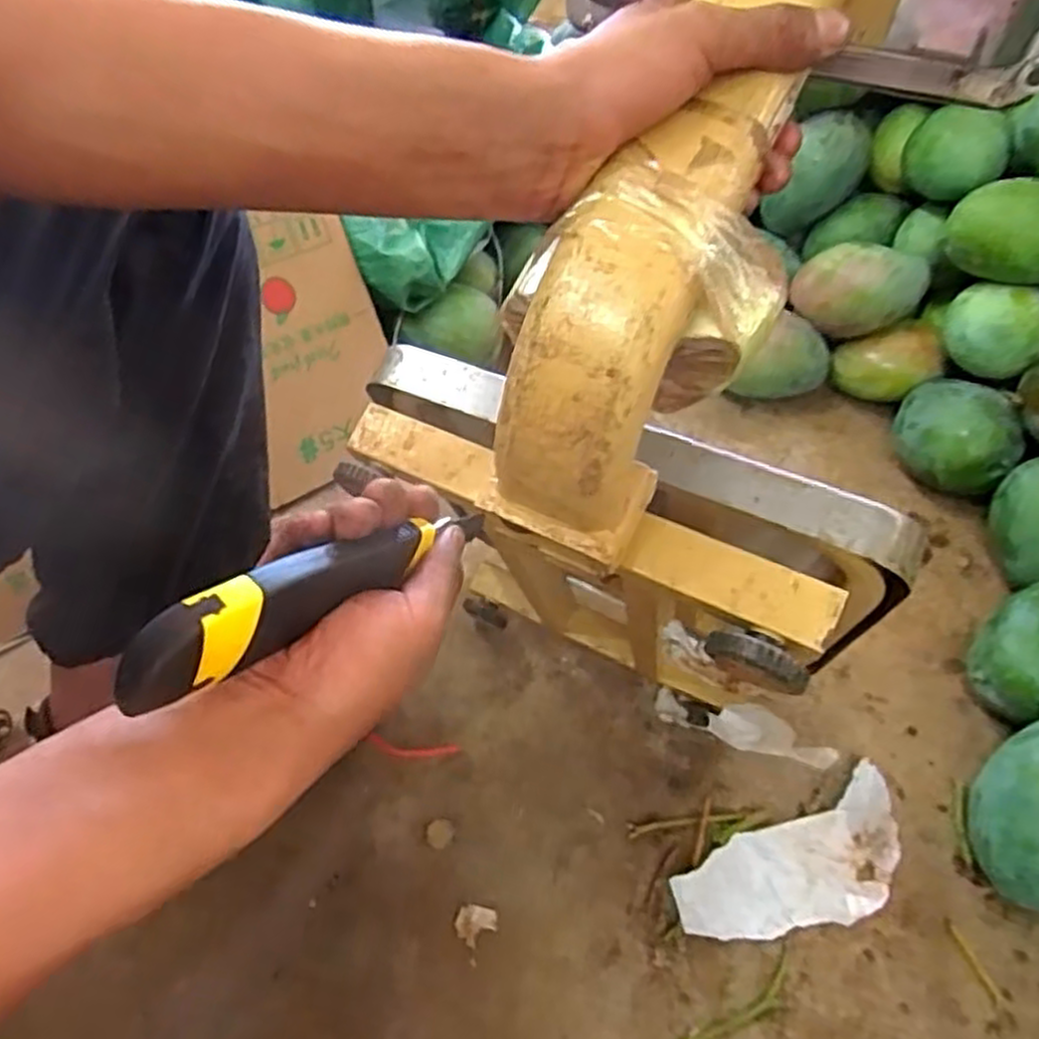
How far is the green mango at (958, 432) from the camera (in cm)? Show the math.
Edge pixels: (890, 439), (1025, 439)
Real size ≈ 13.4 cm
Size in pixels = 1025 - 890 = 135 px
Focal length ≈ 780 px
Depth = focal length × real size / size in pixels = 780 × 13.4 / 135 = 77.4 cm
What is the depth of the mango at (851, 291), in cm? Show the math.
Edge pixels: (789, 292), (927, 291)
Real size ≈ 15.2 cm
Size in pixels = √((927 - 789)² + (292 - 291)²) = 138 px
Depth = focal length × real size / size in pixels = 780 × 15.2 / 138 = 85.9 cm
